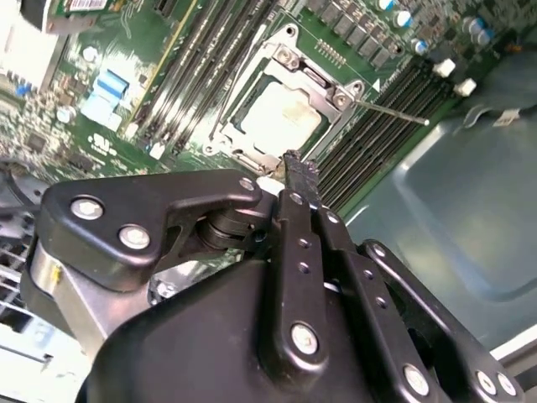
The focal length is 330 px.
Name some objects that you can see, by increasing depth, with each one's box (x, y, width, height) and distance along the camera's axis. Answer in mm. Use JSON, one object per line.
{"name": "gray metal panel", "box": [347, 118, 190, 231], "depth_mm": 183}
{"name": "black memory slot", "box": [169, 2, 90, 141], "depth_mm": 195}
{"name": "green motherboard", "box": [0, 0, 537, 209], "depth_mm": 215}
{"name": "black memory slot", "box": [323, 79, 128, 130], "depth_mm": 220}
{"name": "black memory slot", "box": [320, 80, 110, 114], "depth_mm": 229}

